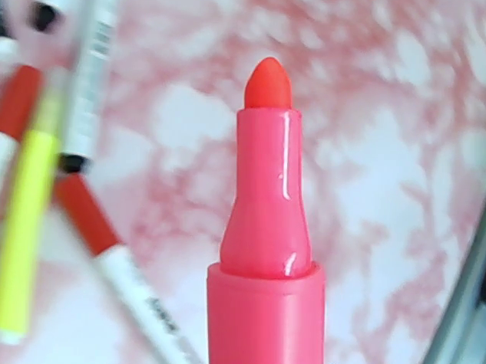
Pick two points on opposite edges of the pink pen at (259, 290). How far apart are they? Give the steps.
Real span ≈ 1.4 cm
Edge pixels: (207, 290), (324, 290)
Span in pixels = 324 − 207 = 117 px
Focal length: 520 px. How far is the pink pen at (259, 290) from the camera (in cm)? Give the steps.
Depth = focal length × real span ÷ span in pixels = 520 × 1.4 ÷ 117 = 6.2 cm
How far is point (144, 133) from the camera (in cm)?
26.3
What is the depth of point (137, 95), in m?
0.269
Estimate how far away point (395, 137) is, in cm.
34.5
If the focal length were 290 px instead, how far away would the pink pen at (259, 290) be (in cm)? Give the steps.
Depth = focal length × real span ÷ span in pixels = 290 × 1.4 ÷ 117 = 3.5 cm
